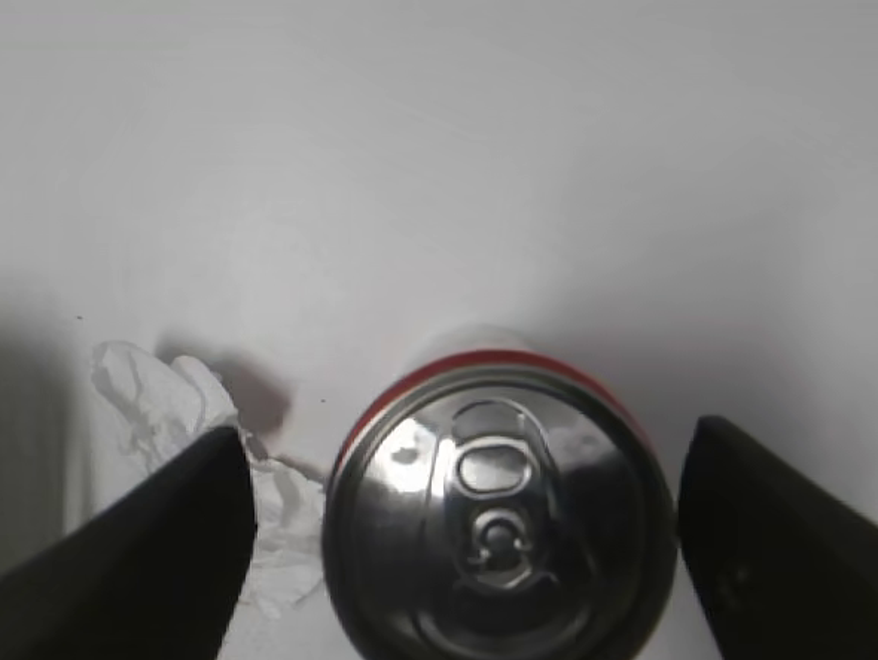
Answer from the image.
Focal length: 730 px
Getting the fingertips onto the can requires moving 4 millimetres to the right, 1 millimetre down and 14 millimetres back.
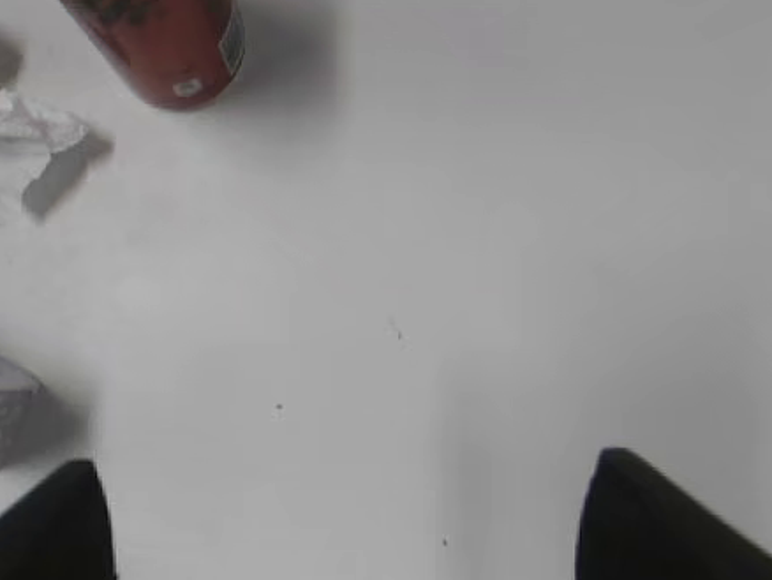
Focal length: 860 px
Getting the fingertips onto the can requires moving 56 millimetres to the left, 54 millimetres up and 198 millimetres forward.
